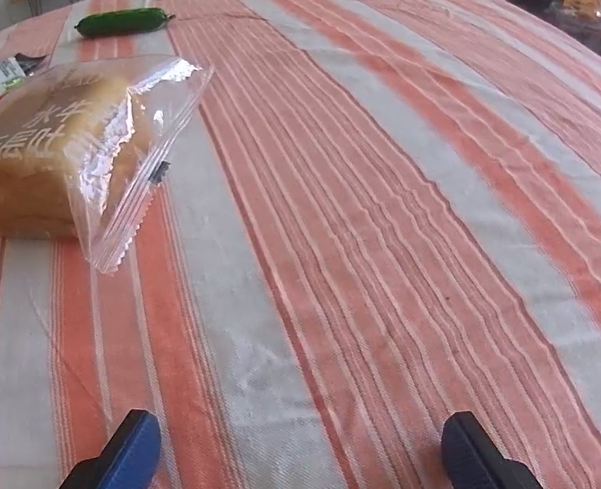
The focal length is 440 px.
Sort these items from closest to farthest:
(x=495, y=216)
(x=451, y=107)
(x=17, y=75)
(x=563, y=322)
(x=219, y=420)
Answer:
(x=219, y=420), (x=563, y=322), (x=495, y=216), (x=451, y=107), (x=17, y=75)

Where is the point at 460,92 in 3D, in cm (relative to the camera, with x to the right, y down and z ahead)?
(9.9, -9.7, 24.9)

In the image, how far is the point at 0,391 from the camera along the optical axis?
0.118 m

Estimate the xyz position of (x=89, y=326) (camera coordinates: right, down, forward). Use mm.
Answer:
(-74, 27, 137)

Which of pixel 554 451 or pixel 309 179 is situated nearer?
pixel 554 451

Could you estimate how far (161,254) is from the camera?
0.521ft

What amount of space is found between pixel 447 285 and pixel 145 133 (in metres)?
0.128

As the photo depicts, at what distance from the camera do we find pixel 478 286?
0.147 m

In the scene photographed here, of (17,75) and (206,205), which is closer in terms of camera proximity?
(206,205)

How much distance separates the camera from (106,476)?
3.02 inches

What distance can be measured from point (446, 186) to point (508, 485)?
13.8cm

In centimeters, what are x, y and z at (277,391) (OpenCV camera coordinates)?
(-0.7, 4.3, 12.2)

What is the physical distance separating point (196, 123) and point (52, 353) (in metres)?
0.140

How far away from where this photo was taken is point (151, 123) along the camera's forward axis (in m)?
0.163

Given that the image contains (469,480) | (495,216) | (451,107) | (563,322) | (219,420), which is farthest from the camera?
(451,107)

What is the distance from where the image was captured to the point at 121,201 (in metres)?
0.146

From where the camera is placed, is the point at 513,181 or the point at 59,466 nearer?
the point at 59,466

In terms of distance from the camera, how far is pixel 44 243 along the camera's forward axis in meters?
0.165

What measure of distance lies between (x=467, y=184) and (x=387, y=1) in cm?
30.3

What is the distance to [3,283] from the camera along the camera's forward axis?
151 millimetres

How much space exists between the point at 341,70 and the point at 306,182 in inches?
4.66

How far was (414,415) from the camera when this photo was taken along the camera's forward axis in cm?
11.6

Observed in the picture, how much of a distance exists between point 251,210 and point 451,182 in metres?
0.090
